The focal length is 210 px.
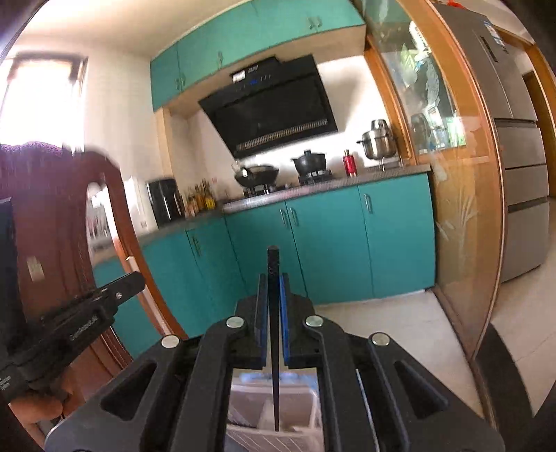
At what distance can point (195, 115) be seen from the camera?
1854 millimetres

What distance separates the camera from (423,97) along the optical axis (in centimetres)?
75.0

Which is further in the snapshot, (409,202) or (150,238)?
(409,202)

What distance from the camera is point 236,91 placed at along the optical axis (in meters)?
1.298

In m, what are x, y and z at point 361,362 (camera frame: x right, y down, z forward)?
(0.032, 0.051, 0.063)

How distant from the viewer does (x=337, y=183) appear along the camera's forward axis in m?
1.112

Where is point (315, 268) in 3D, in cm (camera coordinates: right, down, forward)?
(24.6, 25.9, 127.3)

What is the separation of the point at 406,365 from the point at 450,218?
3.678 ft

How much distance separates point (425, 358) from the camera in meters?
0.652

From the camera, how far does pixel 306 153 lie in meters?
1.358

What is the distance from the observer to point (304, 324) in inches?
3.10

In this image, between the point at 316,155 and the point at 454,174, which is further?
the point at 316,155

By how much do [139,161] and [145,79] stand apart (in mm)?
883

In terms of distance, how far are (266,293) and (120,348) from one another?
288mm

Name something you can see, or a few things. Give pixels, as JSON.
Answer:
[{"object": "black chopstick", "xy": [275, 341]}]

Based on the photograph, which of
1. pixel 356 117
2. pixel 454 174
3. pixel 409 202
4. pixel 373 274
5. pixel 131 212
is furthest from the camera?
pixel 356 117

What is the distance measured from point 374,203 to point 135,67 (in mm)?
2229

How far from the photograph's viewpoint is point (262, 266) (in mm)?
1380
